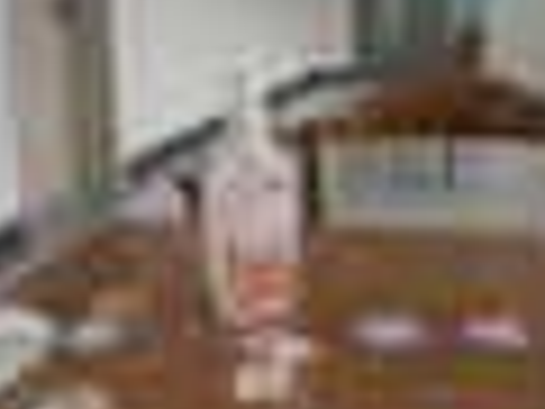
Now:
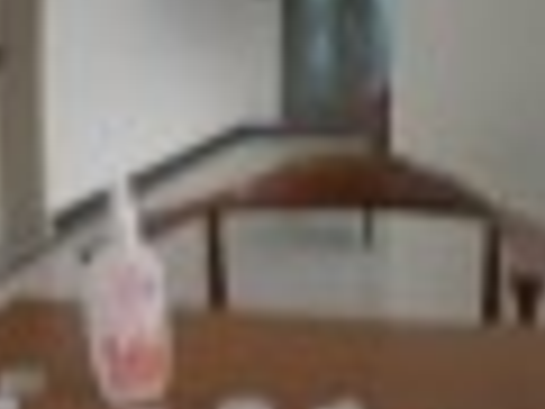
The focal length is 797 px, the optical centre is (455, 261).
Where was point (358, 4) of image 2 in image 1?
out of view
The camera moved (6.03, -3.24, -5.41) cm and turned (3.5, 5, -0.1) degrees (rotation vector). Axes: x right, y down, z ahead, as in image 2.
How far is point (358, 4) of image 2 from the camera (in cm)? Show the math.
Match in image 1: out of view, so can't triangulate
Estimated depth: about 681.4 cm
